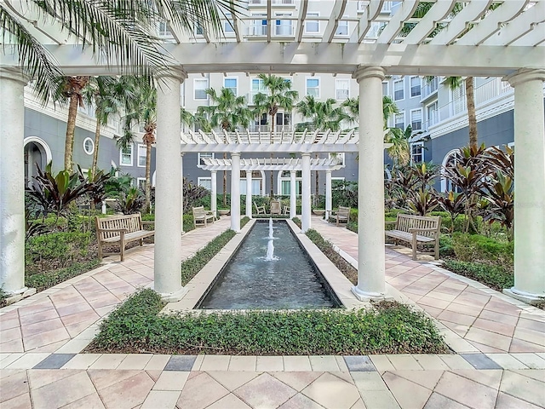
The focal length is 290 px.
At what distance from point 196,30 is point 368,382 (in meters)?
4.54

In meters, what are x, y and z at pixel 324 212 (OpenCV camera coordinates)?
(3.34, 0.52, 19.06)

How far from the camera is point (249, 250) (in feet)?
27.7

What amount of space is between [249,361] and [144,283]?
296cm

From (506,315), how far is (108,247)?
8267mm

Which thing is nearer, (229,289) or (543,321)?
(543,321)

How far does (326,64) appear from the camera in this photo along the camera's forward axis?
13.0ft

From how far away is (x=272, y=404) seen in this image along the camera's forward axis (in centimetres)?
208

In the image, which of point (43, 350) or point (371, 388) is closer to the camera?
point (371, 388)

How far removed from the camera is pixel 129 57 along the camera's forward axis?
317 centimetres

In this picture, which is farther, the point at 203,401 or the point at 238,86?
the point at 238,86

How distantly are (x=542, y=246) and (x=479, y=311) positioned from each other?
4.40 feet

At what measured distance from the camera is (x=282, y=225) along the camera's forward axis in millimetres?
15461

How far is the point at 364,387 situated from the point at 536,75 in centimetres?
452

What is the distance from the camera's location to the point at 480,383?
2307 mm

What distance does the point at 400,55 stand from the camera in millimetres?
3936

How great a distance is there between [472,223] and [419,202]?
1655 millimetres

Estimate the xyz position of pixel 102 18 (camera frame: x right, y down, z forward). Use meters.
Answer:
(-1.73, -1.89, 2.99)

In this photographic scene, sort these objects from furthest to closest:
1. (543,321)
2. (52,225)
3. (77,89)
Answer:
1. (77,89)
2. (52,225)
3. (543,321)

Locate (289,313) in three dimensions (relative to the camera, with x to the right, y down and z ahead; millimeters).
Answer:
(183, 1208, 3248)

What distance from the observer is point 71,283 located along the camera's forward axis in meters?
4.82

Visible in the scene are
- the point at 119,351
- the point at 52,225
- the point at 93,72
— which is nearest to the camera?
the point at 119,351

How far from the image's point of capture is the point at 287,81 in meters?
18.2
